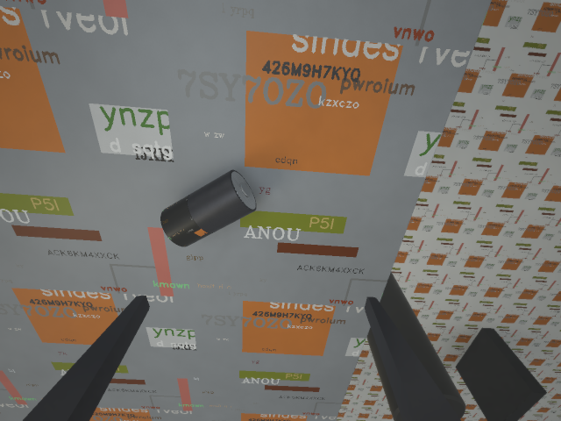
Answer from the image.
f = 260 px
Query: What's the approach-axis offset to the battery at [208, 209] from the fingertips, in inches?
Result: Along where the gripper points, the separation between its tips and the battery at [208, 209] is 2.5 inches.
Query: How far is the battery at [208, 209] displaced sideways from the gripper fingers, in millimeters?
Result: The lateral shift required before the jaws line up with the battery at [208, 209] is 37 millimeters left.
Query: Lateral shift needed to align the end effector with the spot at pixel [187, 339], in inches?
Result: Centering the tool tip on the spot at pixel [187, 339] calls for a sideways translation of 3.6 inches left.
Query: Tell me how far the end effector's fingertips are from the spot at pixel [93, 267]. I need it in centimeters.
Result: From the fingertips, the distance to the spot at pixel [93, 267] comes to 19.6 centimeters.
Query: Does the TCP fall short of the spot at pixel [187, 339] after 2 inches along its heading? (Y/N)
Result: Y
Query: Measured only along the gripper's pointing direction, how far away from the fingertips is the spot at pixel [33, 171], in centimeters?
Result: The forward offset of the spot at pixel [33, 171] from the gripper's fingertips along the tool axis is 9.5 centimeters.
